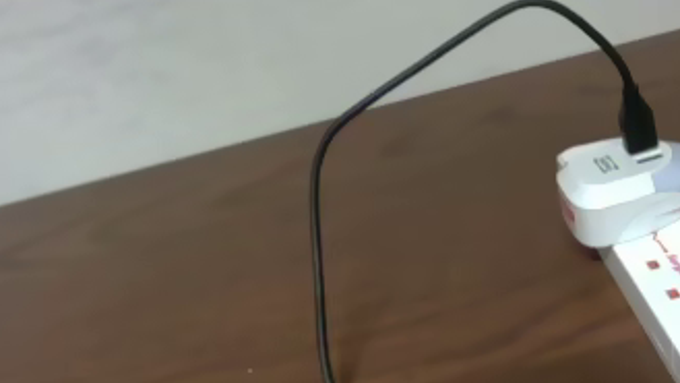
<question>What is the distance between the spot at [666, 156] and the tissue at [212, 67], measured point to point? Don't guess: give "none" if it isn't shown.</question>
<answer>none</answer>
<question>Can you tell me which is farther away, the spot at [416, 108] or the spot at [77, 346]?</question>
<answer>The spot at [416, 108].</answer>
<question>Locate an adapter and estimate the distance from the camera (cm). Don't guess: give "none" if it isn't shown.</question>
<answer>[616, 187], 31.5 centimetres</answer>
